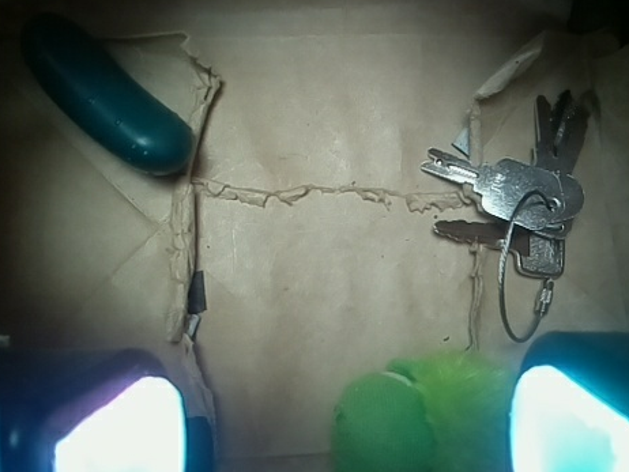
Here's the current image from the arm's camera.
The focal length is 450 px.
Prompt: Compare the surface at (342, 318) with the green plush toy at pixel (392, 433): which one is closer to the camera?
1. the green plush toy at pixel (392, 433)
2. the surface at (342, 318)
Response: 1.

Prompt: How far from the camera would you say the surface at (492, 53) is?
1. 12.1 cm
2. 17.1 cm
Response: 2.

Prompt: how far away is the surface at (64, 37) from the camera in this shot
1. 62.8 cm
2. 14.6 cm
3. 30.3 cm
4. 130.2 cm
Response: 2.

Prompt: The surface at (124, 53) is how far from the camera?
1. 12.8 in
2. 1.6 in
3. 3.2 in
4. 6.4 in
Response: 4.

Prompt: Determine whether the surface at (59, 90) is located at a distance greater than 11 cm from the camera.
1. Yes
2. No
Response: 1.

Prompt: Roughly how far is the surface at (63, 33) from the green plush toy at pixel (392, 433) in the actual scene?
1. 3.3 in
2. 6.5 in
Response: 2.

